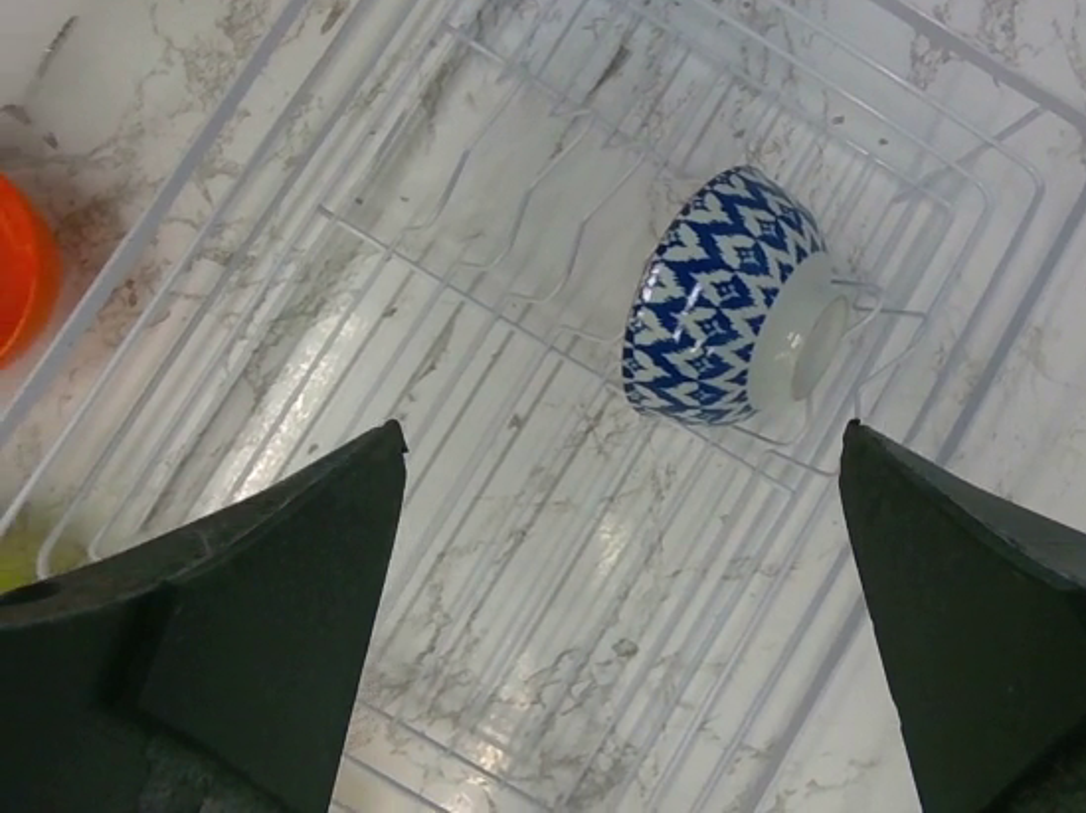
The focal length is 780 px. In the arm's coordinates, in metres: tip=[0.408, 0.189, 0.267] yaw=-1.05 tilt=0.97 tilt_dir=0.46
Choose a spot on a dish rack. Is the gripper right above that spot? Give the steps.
Dish rack: at (622, 610)
Going straight down, the gripper lands at: (584, 431)
Gap right in the image ≈ 0.018 m
Gap up in the image ≈ -0.091 m
Image right, in the arm's axes = (cos(yaw), sin(yaw)) = (cos(-1.05), sin(-1.05)) = (0.498, -0.867)
Image up, in the arm's axes = (-sin(yaw), cos(yaw)) = (0.867, 0.498)
Move = gap right × image right + gap up × image up = 0.018 × (0.498, -0.867) + (-0.091) × (0.867, 0.498) = (-0.070, -0.061) m
Target = tip + move = (0.408, 0.189) + (-0.070, -0.061) = (0.338, 0.128) m
Distance to move = √((-0.070)² + (-0.061)²) = 0.093 m
Lined up (within 0.02 m)? 0.093 ≥ 0.02, so no
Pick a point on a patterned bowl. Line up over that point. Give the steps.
Patterned bowl: at (740, 317)
Going straight down, the gripper lands at: (584, 431)
Gap right in the image ≈ 0.054 m
Gap up in the image ≈ 0.043 m
Image right, in the arm's axes = (cos(yaw), sin(yaw)) = (cos(-1.05), sin(-1.05)) = (0.498, -0.867)
Image up, in the arm's axes = (-sin(yaw), cos(yaw)) = (0.867, 0.498)
Move = gap right × image right + gap up × image up = 0.054 × (0.498, -0.867) + 0.043 × (0.867, 0.498) = (0.064, -0.025) m
Target = tip + move = (0.408, 0.189) + (0.064, -0.025) = (0.472, 0.164) m
Distance to move = √(0.064² + (-0.025)²) = 0.069 m
Already lined up (within 0.02 m)? 0.069 ≥ 0.02, so no
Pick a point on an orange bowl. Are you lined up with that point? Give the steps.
Orange bowl: at (28, 248)
Going straight down, the gripper lands at: (584, 431)
Gap right in the image ≈ -0.257 m
Gap up in the image ≈ 0.086 m
Image right, in the arm's axes = (cos(yaw), sin(yaw)) = (cos(-1.05), sin(-1.05)) = (0.498, -0.867)
Image up, in the arm's axes = (-sin(yaw), cos(yaw)) = (0.867, 0.498)
Move = gap right × image right + gap up × image up = -0.257 × (0.498, -0.867) + 0.086 × (0.867, 0.498) = (-0.053, 0.266) m
Target = tip + move = (0.408, 0.189) + (-0.053, 0.266) = (0.355, 0.455) m
Distance to move = √((-0.053)² + 0.266²) = 0.271 m
Lined up (within 0.02 m)? 0.271 ≥ 0.02, so no
